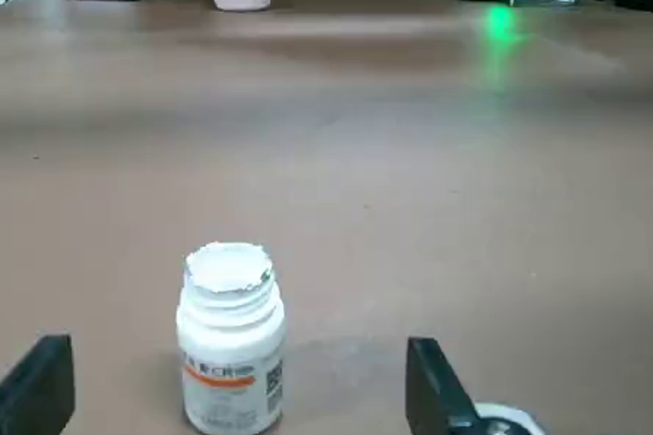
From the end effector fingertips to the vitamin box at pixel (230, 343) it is 0.9 centimeters.
